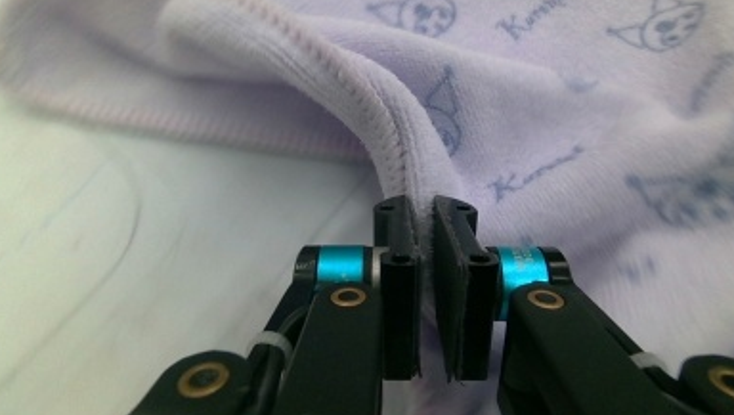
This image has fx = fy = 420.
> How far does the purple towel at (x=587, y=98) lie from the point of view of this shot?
~0.128 m
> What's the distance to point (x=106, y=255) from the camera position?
~0.113 m
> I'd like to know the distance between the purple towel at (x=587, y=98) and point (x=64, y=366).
~0.162 m
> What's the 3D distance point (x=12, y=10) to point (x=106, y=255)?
~0.063 m
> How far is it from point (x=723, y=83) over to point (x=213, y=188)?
~0.167 m
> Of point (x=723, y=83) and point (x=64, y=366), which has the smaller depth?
point (x=64, y=366)
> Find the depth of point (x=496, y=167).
~0.112 m
